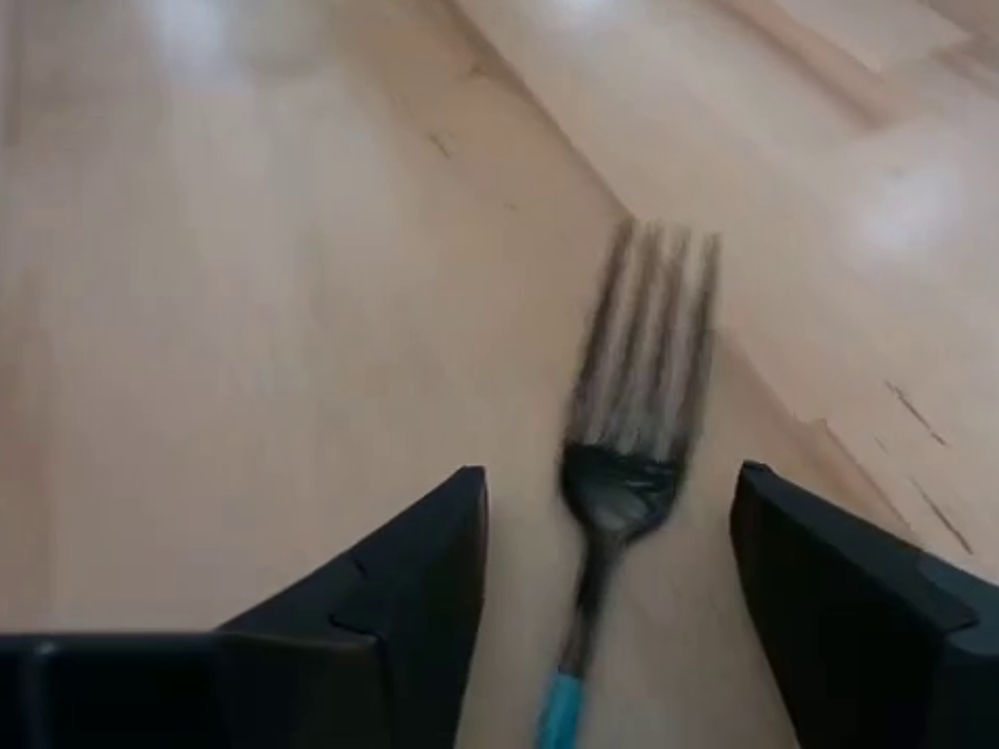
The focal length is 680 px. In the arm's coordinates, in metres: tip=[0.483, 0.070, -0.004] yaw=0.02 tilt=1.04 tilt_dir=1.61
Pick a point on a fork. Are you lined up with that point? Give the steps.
Fork: at (626, 393)
Spot straight below the gripper: (621, 497)
Offset right in the picture ~ 0.001 m
Offset up in the picture ~ 0.021 m
Picture right, in the arm's axes = (cos(yaw), sin(yaw)) = (cos(0.02), sin(0.02)) = (1.000, 0.020)
Picture up, in the arm's axes = (-sin(yaw), cos(yaw)) = (-0.020, 1.000)
Move = offset right * picture right + offset up * picture up = 0.001 * (1.000, 0.020) + 0.021 * (-0.020, 1.000) = (0.001, 0.021) m
Goal = tip + move = (0.483, 0.070) + (0.001, 0.021) = (0.484, 0.091) m
Distance to move = sqrt(0.001**2 + 0.021**2) = 0.021 m
Lined up (within 0.02 m)? 0.021 >= 0.02, so no
